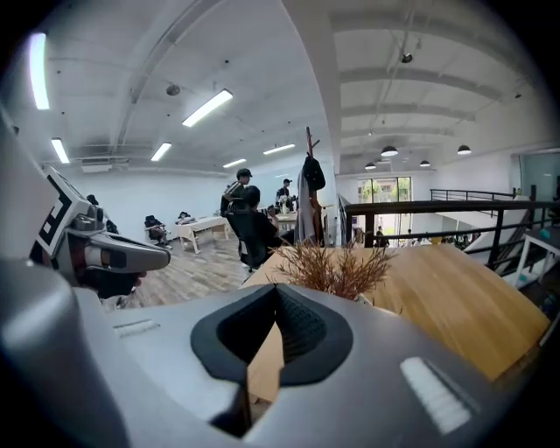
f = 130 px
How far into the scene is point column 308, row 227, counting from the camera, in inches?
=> Close to 45.9 inches.
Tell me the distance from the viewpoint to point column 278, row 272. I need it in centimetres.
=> Somewhere near 61.5 centimetres.
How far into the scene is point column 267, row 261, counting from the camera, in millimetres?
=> Roughly 755 millimetres.
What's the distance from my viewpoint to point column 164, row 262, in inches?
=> Somewhere near 5.8 inches.
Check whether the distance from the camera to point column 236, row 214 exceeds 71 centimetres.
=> yes
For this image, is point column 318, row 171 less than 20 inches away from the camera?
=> no
